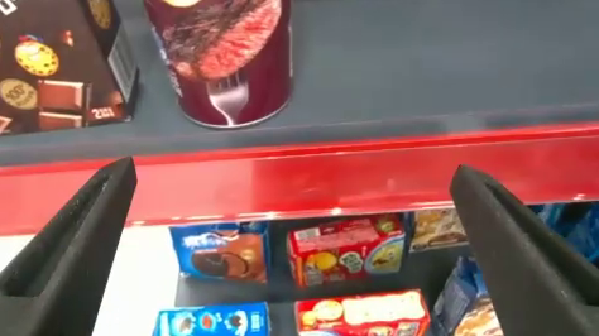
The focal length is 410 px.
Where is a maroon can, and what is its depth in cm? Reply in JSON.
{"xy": [216, 6], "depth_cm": 17.0}
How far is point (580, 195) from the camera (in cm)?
21.0
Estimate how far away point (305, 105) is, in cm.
22.0
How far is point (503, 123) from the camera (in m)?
0.203
